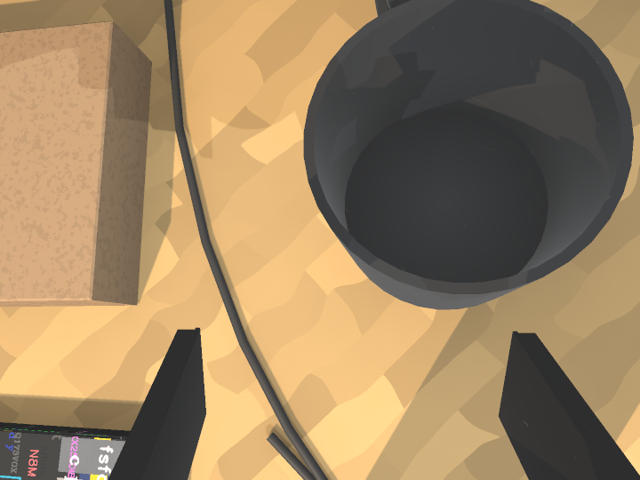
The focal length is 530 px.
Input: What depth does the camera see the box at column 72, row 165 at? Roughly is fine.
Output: It's 21cm away.
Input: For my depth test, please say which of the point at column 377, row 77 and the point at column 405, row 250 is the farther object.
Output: The more distant is the point at column 405, row 250.
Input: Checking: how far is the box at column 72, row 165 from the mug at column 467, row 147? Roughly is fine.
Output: About 16cm.
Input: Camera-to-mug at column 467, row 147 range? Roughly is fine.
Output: The mug at column 467, row 147 sits about 22cm away.
